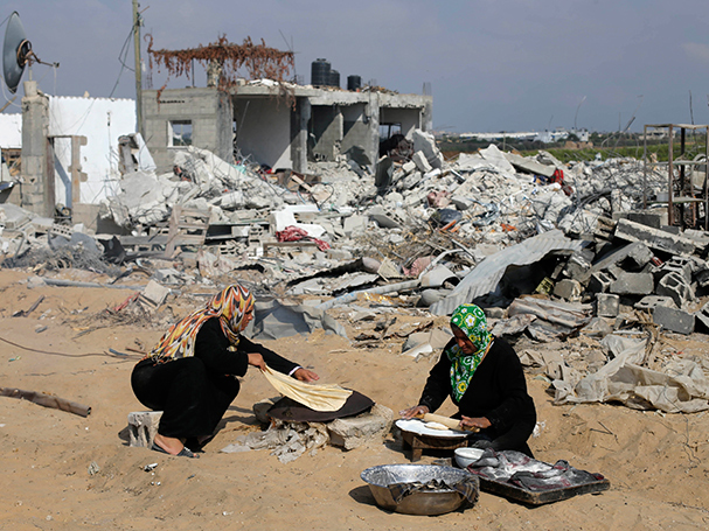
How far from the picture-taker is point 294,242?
1303 cm

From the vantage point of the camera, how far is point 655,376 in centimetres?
498

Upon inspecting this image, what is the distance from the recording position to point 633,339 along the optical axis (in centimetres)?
669

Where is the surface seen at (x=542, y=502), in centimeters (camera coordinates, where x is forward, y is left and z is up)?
(324, -97, -123)

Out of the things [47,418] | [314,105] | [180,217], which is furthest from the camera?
[314,105]

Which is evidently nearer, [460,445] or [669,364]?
[460,445]

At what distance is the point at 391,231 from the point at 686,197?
6.39 meters

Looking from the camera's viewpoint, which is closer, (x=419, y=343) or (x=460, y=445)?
(x=460, y=445)

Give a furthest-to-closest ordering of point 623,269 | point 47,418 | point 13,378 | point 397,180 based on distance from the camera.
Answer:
point 397,180 > point 623,269 > point 13,378 > point 47,418

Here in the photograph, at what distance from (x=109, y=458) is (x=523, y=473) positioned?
2552mm

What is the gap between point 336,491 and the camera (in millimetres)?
3573

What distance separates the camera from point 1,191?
17.1 meters

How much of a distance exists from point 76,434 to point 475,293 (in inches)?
212

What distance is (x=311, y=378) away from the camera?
4434mm

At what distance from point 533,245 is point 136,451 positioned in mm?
6657

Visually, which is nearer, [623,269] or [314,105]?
[623,269]

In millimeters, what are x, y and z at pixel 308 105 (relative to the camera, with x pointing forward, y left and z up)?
(22325, 1634, 5733)

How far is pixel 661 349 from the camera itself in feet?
21.2

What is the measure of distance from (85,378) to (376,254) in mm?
7017

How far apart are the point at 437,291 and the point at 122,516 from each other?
258 inches

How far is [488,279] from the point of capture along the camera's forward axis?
8492mm

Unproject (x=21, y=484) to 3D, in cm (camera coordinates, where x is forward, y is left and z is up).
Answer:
(350, 188, -124)

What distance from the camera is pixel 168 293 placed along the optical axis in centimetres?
907
